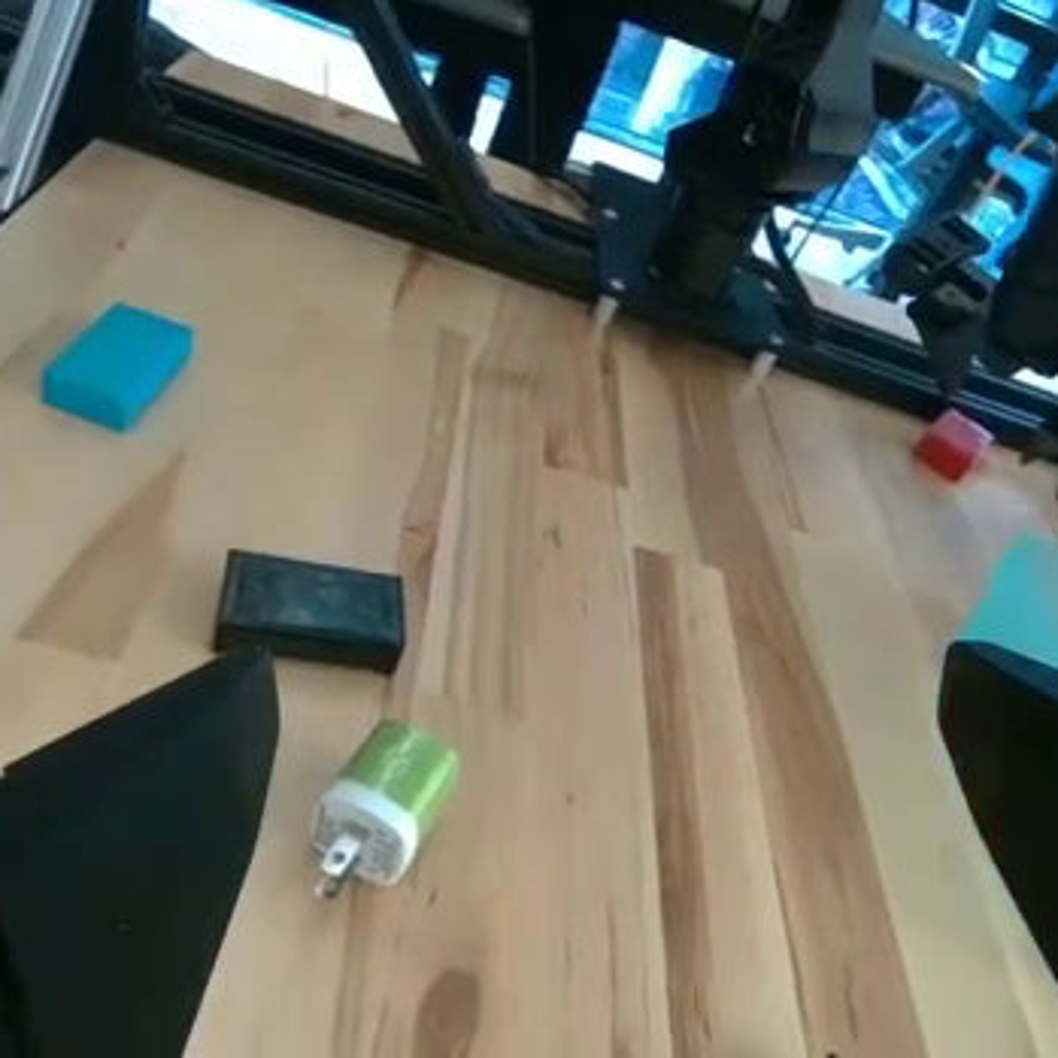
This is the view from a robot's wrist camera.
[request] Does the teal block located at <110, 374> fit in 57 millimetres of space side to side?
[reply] yep
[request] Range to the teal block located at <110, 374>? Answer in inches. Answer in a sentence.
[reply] Measured from the camera, the teal block located at <110, 374> is 15.0 inches away.
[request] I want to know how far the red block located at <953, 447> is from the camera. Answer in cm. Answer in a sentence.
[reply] From the viewpoint of this photo, the red block located at <953, 447> is 60.4 centimetres away.
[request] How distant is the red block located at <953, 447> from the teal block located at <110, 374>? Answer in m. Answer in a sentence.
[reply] Going straight from the teal block located at <110, 374> to the red block located at <953, 447> covers 0.479 metres.
